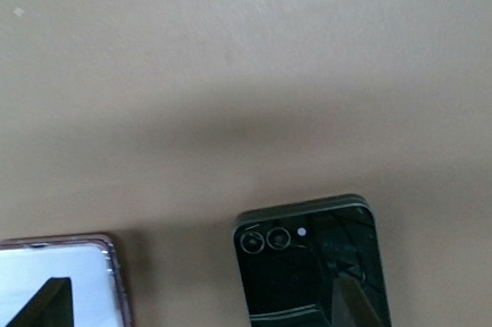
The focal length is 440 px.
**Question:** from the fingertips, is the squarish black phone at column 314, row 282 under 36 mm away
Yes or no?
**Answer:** No

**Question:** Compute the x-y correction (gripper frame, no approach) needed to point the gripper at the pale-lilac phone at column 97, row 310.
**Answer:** The alignment correction needed for the pale-lilac phone at column 97, row 310 in gripper coordinates is 5.9 cm to the left and 4.2 cm down.

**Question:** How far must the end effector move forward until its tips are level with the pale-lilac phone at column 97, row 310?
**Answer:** The pale-lilac phone at column 97, row 310: 6.0 cm.

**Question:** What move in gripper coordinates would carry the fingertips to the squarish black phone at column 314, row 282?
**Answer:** Move 5.2 cm to the right, 2.3 cm down and 5.4 cm forward.

